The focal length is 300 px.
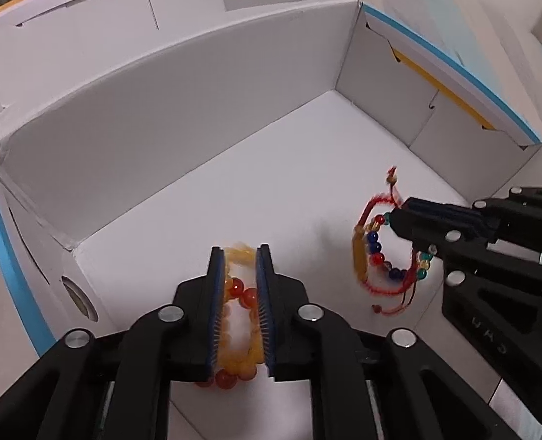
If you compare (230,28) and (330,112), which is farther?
(330,112)

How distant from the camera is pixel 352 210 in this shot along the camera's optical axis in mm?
255

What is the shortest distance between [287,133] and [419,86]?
14.4cm

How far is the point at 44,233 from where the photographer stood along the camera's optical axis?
149mm

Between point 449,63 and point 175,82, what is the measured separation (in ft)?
0.775

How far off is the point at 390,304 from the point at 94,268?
22.6 centimetres

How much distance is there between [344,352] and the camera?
69 mm

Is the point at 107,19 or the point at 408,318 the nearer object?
the point at 408,318

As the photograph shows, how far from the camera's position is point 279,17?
184 mm

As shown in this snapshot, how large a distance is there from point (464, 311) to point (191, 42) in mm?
188

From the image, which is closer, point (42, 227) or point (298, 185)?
point (42, 227)

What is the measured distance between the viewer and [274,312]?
8.5 cm

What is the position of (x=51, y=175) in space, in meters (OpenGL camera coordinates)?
(-0.124, 0.023, -0.137)

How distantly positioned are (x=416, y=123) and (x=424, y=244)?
0.199 metres

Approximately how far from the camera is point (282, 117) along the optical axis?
294 mm

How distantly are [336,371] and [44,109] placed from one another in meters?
0.158

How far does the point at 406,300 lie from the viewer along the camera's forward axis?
0.734 ft

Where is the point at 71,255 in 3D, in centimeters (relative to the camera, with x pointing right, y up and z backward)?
(-14.8, -3.0, -19.0)

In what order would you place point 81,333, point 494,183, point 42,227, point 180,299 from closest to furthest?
point 81,333, point 180,299, point 42,227, point 494,183

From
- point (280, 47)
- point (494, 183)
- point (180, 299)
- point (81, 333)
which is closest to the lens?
point (81, 333)

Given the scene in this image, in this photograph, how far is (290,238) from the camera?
0.765ft

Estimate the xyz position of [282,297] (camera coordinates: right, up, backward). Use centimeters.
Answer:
(0.4, -2.4, -9.2)

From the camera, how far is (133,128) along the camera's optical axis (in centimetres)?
16.5
